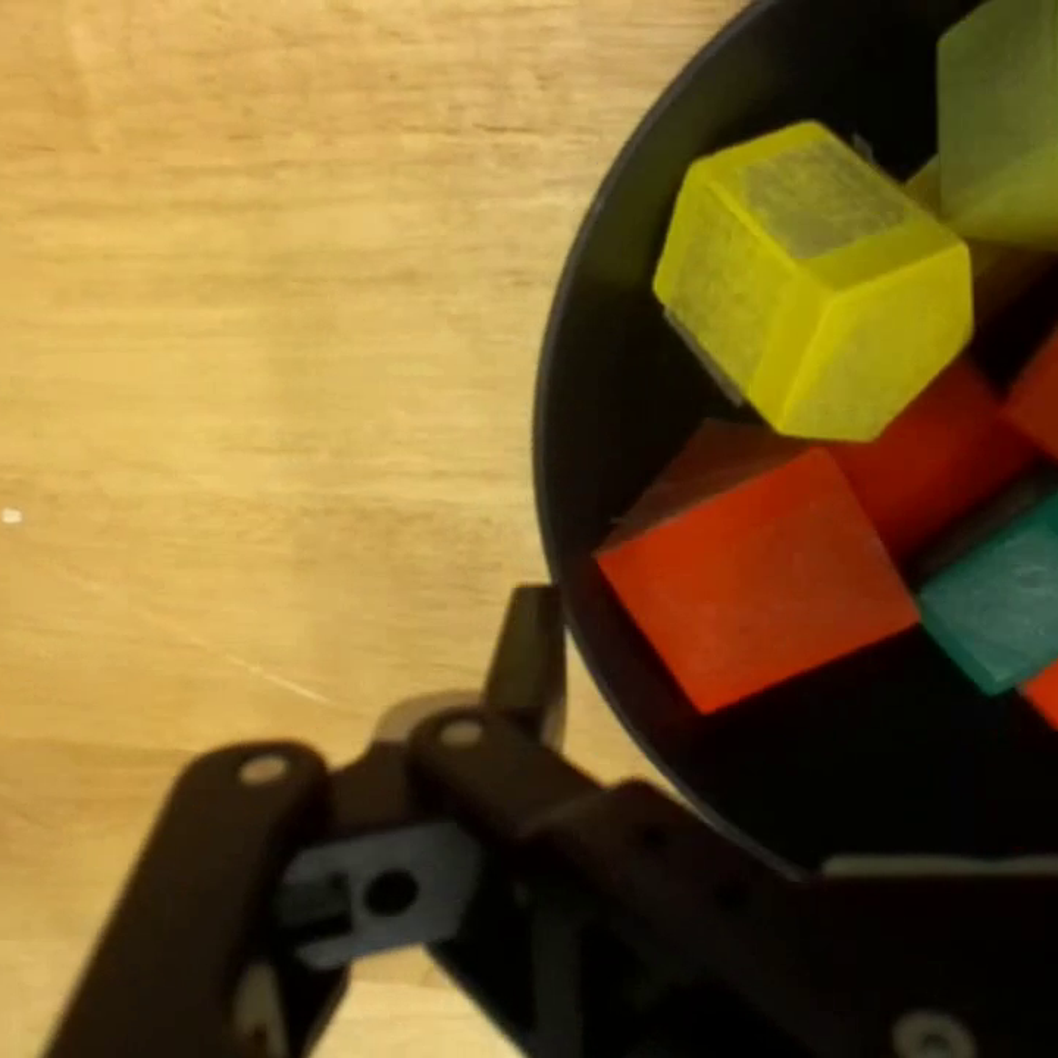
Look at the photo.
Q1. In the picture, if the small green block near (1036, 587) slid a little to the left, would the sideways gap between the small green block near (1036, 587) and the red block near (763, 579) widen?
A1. no

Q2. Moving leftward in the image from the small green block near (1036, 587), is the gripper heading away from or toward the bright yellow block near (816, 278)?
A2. toward

